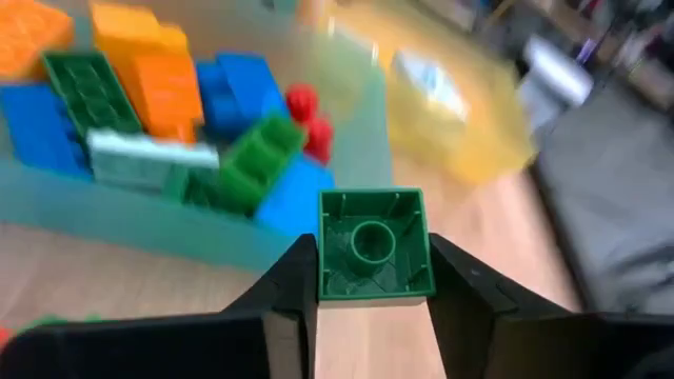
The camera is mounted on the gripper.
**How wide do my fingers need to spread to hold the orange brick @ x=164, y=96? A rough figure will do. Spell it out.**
forty-two millimetres

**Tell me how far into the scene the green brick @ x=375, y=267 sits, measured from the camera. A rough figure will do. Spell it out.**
ninety-nine millimetres

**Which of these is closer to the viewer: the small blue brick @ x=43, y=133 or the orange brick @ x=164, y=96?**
the small blue brick

